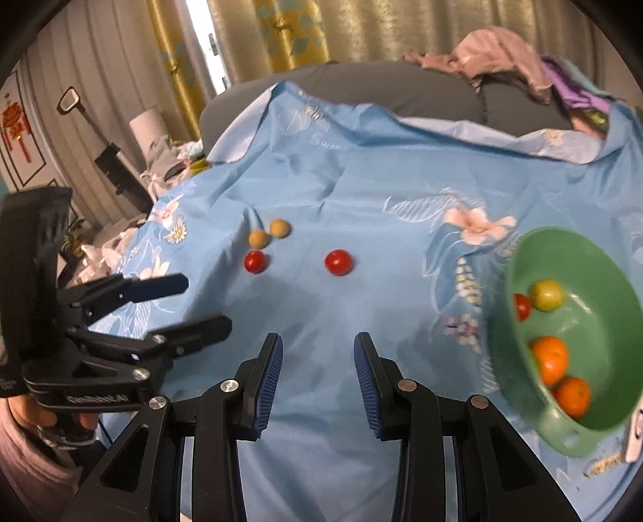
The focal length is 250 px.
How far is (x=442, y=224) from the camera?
0.263 meters

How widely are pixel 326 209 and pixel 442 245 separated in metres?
0.157

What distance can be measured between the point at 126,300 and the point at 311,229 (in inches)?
9.72

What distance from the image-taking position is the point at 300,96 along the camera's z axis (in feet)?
1.498

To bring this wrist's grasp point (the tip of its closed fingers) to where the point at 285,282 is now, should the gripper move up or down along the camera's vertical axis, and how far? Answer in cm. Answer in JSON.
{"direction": "up", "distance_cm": 2.9}

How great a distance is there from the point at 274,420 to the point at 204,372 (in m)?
0.095

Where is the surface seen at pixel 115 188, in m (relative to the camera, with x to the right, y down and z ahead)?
(-1.122, -0.478, 0.950)

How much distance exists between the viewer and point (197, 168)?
0.653 metres

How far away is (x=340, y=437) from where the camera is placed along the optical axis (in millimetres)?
162

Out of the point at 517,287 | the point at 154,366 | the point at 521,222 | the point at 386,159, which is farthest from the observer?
the point at 386,159

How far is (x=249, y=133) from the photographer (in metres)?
0.546

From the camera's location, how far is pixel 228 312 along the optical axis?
27.2 centimetres

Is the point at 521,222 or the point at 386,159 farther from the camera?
the point at 386,159

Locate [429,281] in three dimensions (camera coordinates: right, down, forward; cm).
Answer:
(11.8, 0.7, 24.9)

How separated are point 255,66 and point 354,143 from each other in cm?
70.3

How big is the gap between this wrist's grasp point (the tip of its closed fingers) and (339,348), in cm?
10.0

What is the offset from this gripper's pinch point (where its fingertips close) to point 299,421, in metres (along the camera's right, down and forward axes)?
(-0.018, 0.085, 0.050)

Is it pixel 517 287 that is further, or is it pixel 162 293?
pixel 517 287

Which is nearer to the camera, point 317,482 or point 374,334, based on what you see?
point 317,482

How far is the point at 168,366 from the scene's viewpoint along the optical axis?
0.329 ft

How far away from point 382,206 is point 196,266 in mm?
275

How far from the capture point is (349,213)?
0.319 m

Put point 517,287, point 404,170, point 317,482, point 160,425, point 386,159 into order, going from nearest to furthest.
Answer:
point 160,425 → point 317,482 → point 517,287 → point 404,170 → point 386,159

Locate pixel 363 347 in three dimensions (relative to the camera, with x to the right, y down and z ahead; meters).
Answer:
(0.019, 0.031, 0.105)

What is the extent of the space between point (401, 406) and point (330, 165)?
16.87 inches

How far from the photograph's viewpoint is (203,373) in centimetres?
22.3

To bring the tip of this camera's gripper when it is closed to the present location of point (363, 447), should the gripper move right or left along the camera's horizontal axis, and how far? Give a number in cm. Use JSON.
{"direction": "right", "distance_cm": 3.1}
